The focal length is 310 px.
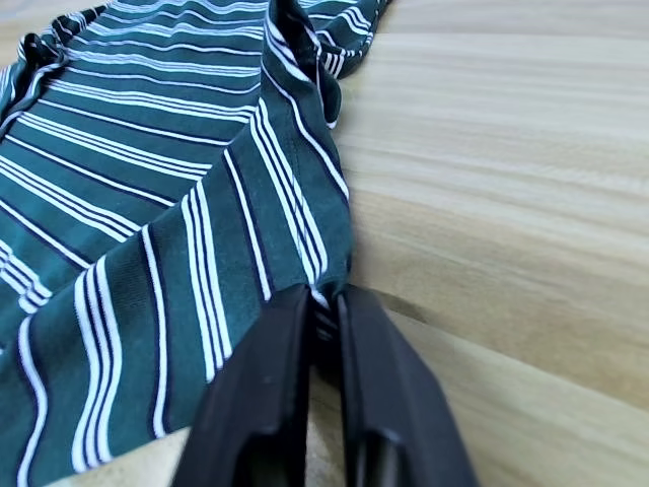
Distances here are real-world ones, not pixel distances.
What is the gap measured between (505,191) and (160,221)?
0.457ft

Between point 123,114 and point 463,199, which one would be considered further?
point 123,114

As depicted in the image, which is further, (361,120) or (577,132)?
(361,120)

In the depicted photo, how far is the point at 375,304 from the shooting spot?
0.08m

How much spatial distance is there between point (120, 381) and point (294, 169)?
104 mm

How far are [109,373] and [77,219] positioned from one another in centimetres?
8.6

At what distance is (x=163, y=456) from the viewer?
0.338 feet

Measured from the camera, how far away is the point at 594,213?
0.10 m

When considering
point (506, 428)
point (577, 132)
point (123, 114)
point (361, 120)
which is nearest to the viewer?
point (506, 428)

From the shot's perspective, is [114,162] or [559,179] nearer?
[559,179]

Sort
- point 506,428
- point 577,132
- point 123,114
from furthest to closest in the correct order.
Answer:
point 123,114 → point 577,132 → point 506,428

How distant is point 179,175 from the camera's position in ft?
0.51

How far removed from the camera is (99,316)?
121mm

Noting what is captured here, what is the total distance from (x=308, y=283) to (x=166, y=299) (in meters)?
0.06

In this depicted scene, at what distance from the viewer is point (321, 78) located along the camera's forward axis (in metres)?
0.14

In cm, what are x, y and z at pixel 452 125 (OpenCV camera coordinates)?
(5.6, -5.9, 13.4)

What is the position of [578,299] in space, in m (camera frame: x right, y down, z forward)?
(0.078, 0.012, 0.095)

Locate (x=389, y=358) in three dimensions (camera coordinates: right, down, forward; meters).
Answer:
(0.014, 0.021, 0.066)

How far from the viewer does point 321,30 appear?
0.538 ft

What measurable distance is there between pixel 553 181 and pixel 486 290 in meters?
0.05

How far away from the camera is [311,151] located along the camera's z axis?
0.13 meters

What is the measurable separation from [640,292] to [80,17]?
0.48 metres

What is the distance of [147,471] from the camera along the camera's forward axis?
0.10 meters
